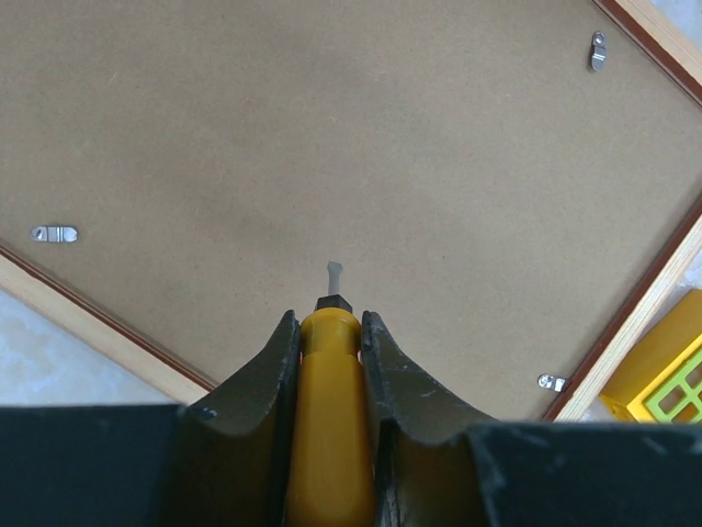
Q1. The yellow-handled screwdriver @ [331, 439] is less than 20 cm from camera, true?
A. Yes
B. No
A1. A

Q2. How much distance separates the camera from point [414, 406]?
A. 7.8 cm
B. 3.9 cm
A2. A

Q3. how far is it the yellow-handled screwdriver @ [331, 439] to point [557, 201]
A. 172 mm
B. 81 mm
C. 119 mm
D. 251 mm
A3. D

